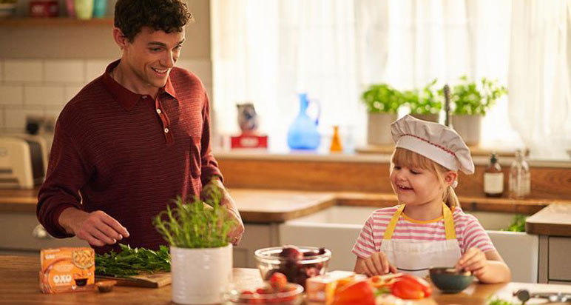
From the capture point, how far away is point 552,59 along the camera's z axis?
153 inches

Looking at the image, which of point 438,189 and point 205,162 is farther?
point 205,162

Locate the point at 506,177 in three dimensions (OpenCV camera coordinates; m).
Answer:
(0.97, 0.11, 3.92)

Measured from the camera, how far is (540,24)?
3.88m

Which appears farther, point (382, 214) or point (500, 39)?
point (500, 39)

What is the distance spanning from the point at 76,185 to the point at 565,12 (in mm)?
2301

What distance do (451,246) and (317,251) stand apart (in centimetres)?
53

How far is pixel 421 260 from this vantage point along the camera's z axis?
243 cm

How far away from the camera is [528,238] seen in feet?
10.7

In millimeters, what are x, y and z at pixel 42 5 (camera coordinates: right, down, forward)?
(-1256, -759, 4609)

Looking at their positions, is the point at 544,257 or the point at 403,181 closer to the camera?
the point at 403,181

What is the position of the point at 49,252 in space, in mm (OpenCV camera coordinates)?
(-569, 240, 2146)

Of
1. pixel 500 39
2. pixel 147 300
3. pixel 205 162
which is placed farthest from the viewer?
pixel 500 39

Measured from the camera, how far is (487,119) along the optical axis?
4203 millimetres

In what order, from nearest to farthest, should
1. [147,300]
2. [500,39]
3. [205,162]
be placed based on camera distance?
1. [147,300]
2. [205,162]
3. [500,39]

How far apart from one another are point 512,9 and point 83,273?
2.49 metres

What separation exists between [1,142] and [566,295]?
3089 millimetres

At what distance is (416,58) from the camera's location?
13.9 ft

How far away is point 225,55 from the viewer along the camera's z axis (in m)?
4.48

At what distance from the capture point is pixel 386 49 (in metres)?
4.27

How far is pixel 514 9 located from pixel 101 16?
203 cm

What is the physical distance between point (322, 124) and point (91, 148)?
199cm

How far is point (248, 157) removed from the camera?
4.34 m
